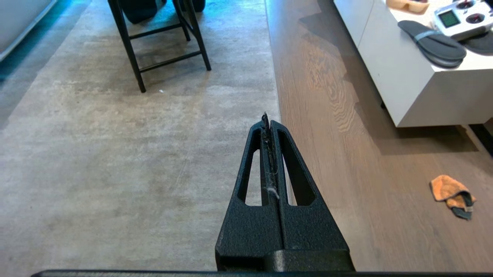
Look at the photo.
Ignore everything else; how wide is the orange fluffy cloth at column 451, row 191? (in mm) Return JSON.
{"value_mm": 99}
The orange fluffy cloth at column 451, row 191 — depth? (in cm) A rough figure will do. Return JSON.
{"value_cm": 97}
